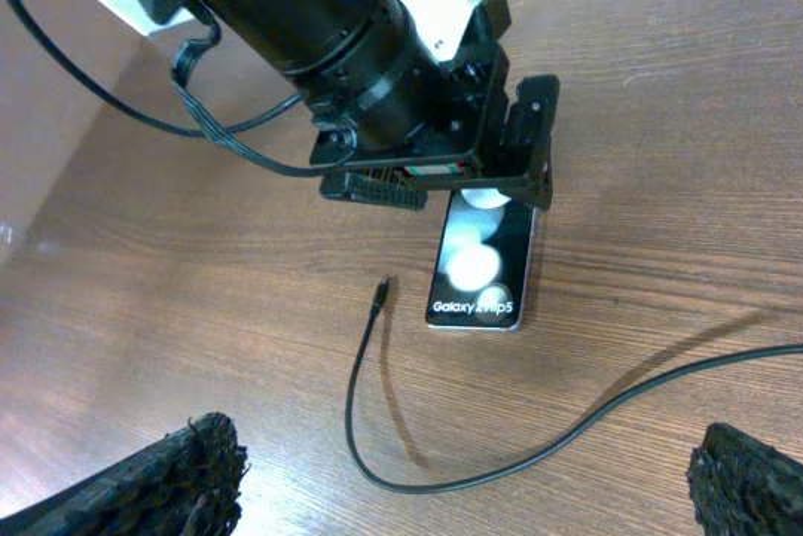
fingertips to the phone along approach axis ... 22 cm
